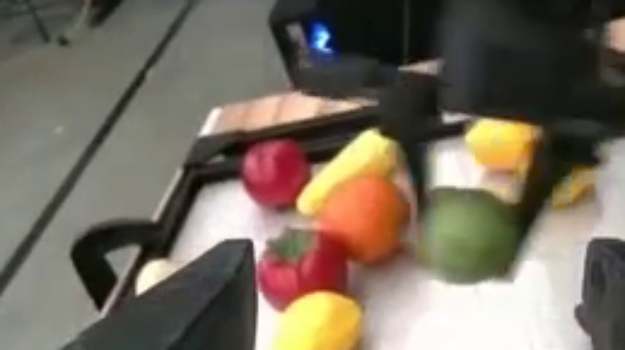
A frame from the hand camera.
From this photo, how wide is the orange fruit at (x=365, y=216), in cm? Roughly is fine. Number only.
7

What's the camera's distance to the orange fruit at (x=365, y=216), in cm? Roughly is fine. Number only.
64

